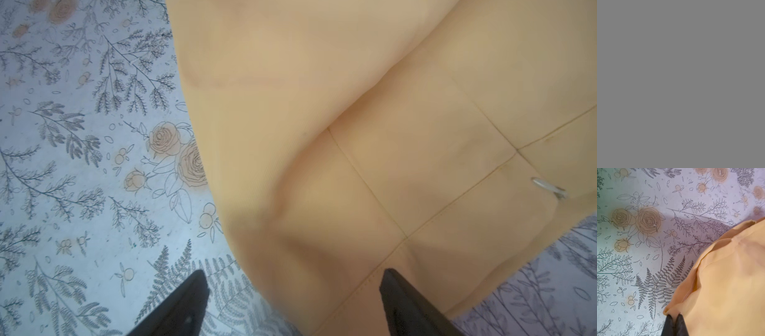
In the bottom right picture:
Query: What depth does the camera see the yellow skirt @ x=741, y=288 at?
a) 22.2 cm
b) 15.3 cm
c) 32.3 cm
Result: a
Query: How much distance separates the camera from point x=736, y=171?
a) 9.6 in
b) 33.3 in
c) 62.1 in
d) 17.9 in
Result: a
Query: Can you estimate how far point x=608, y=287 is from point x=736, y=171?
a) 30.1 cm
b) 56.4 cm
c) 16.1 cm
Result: a
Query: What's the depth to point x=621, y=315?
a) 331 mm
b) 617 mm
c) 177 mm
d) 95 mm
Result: c
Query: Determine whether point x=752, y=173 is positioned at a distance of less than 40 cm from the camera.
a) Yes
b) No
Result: a
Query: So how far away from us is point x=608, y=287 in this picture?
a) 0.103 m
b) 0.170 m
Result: b
